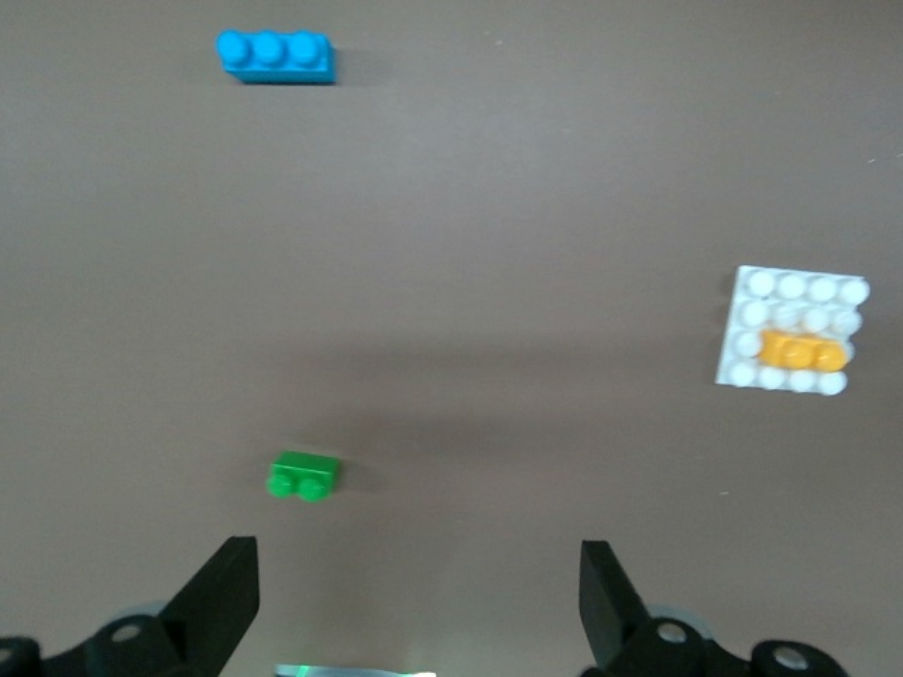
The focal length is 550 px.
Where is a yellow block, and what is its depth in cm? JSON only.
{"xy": [806, 350], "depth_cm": 53.6}
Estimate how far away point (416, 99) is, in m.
0.53
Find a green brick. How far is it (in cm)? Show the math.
Position in the image: (305, 476)
Edges: (269, 471), (337, 481)
Size in the image = √((337 - 269)² + (481 - 471)²) = 69 px
True size ≈ 7.0 cm
Distance from the camera = focal length · true size / size in the image = 550 · 7.0 / 69 = 55.8 cm
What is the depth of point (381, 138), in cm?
53.8
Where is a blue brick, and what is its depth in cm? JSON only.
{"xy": [278, 55], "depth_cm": 48.1}
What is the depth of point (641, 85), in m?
0.52
